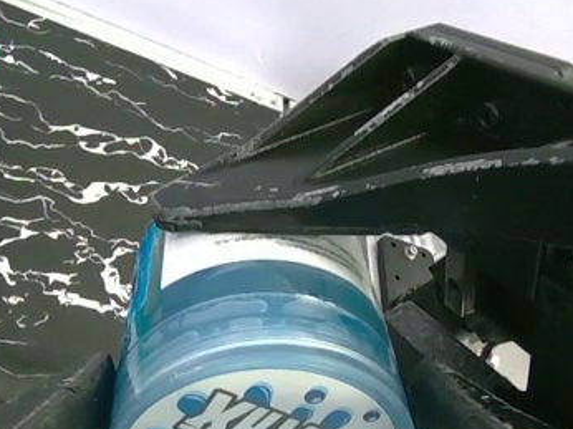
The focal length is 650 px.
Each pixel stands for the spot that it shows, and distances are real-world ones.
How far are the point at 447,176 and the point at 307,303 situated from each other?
37 mm

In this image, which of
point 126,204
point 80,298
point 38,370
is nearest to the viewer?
point 38,370

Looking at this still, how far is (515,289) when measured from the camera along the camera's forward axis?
0.17 metres

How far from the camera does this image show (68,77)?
0.58 m

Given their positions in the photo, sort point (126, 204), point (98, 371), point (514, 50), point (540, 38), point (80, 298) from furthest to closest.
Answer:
point (540, 38)
point (126, 204)
point (80, 298)
point (514, 50)
point (98, 371)

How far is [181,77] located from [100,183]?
6.73 inches

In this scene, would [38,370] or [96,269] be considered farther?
[96,269]

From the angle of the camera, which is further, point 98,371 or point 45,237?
point 45,237

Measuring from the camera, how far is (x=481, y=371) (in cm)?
18.5

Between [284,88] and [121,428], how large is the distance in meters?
0.70

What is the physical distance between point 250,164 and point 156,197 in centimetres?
2.4

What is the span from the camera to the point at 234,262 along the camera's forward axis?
0.446 feet

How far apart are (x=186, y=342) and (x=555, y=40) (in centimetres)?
75.3

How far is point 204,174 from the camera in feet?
0.52

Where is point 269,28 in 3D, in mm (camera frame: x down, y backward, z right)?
(-198, -723, -19)

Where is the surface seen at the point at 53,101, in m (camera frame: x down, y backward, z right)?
(-0.095, -0.559, -0.198)

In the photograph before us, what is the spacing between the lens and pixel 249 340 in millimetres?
115

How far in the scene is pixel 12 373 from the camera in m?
0.41

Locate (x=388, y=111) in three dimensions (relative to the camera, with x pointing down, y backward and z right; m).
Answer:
(-0.023, -0.153, 0.023)

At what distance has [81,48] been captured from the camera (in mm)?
609

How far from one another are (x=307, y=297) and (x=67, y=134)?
46.5cm

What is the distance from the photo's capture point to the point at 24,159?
0.51 metres

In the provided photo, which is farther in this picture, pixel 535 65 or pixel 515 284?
pixel 515 284
